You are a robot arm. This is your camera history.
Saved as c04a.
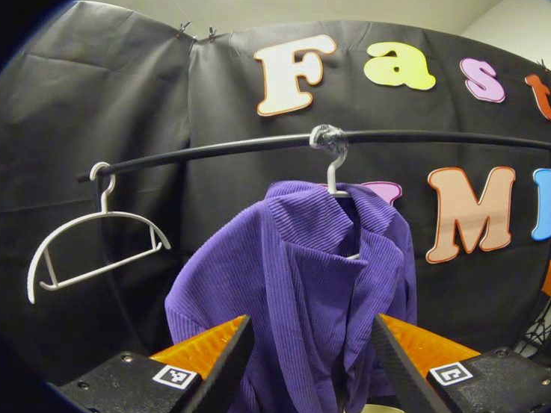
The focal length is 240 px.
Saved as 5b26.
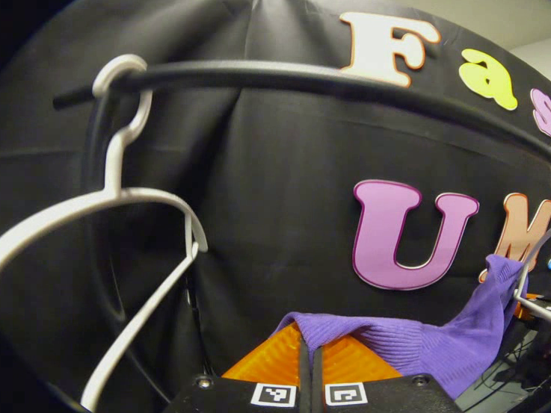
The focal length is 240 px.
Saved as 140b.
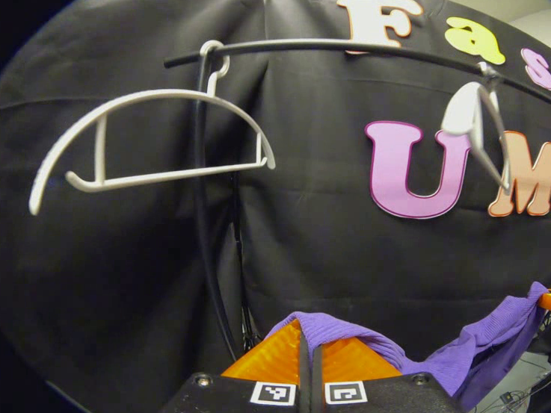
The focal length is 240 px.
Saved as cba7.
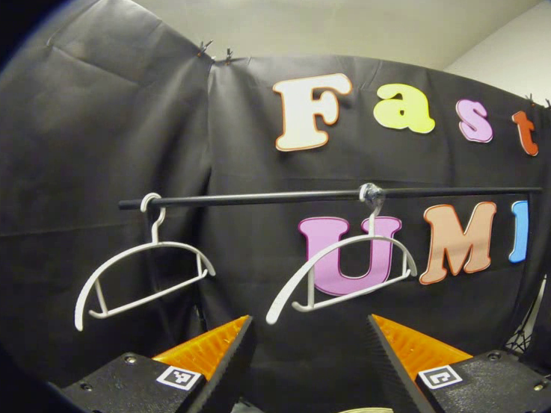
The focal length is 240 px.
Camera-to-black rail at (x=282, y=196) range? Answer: About 34.5 centimetres from the camera.
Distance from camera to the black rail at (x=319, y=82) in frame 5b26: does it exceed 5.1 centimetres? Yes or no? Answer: yes
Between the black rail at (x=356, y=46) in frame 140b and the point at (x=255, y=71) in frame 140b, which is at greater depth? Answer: The point at (x=255, y=71) in frame 140b lies farther out.
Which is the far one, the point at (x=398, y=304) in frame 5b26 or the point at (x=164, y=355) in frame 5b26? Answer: The point at (x=398, y=304) in frame 5b26 is more distant.
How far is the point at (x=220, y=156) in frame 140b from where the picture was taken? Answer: I'd estimate 54.3 centimetres.
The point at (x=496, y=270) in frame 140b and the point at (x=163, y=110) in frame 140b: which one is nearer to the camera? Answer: That's the point at (x=163, y=110) in frame 140b.
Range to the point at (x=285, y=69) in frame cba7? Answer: It's about 77.4 centimetres away.
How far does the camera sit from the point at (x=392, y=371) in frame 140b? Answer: Depth: 6.9 centimetres.
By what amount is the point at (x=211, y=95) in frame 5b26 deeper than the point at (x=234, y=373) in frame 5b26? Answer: Just about 31.3 centimetres.
